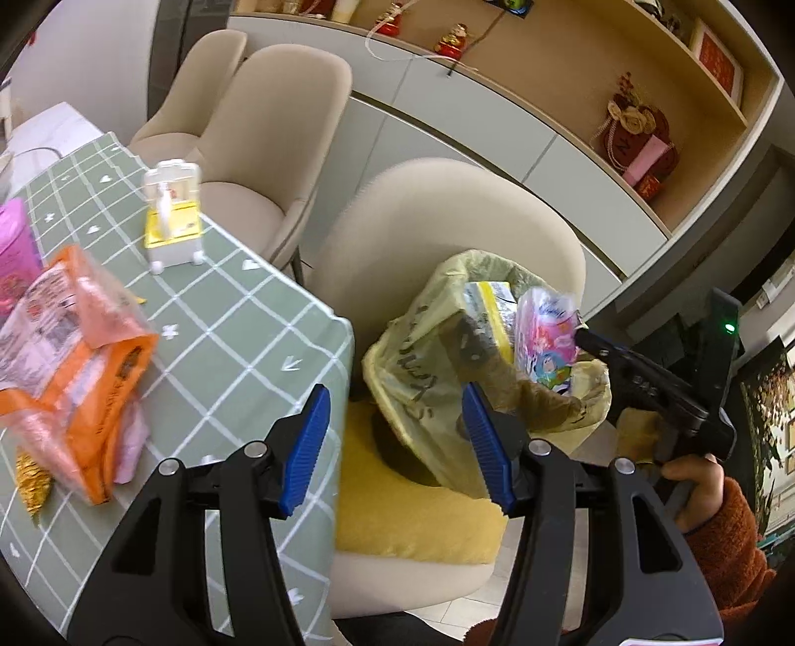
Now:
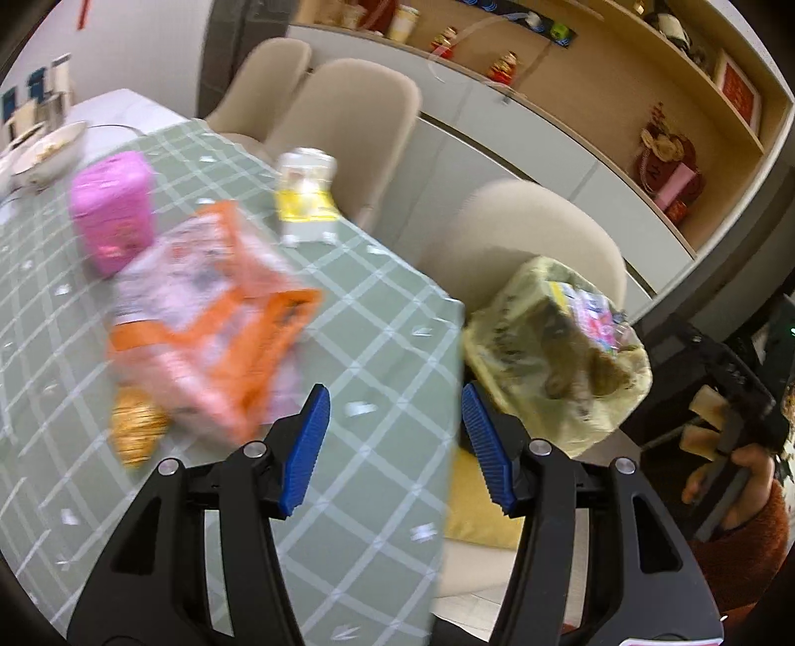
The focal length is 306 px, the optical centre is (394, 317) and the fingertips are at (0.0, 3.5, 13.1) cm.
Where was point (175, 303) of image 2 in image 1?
[34, 365]
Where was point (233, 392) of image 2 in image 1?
[85, 451]
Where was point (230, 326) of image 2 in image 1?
[81, 382]
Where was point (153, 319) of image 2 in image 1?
[14, 386]
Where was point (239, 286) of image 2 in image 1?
[84, 339]
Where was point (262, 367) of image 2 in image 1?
[108, 424]
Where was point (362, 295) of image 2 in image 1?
[221, 325]
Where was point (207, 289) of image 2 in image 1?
[61, 344]
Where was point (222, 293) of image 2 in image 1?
[74, 347]
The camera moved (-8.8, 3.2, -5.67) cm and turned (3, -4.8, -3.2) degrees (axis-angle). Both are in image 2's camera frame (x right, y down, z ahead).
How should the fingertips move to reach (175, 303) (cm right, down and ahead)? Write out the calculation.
Match in image 1: (34, 365)
Lens distortion: too large to triangulate
Depth by eye ≈ 16.3 cm
Right of the camera ≈ -14.4 cm
Down from the camera ≈ -0.9 cm
From the fingertips = (right, down, depth) - fingertips = (-14.4, -0.9, 16.3) - (0.0, 3.5, 13.1) = (-14.4, -4.4, 3.2) cm
Is that point where the fingertips would close? no
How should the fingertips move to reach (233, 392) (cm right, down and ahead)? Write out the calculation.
Match in image 1: (85, 451)
Lens distortion: too large to triangulate
Depth by eye ≈ 16.6 cm
Right of the camera ≈ -10.0 cm
Down from the camera ≈ 4.6 cm
From the fingertips = (right, down, depth) - fingertips = (-10.0, 4.6, 16.6) - (0.0, 3.5, 13.1) = (-10.0, 1.1, 3.5) cm
Is that point where the fingertips would close? no
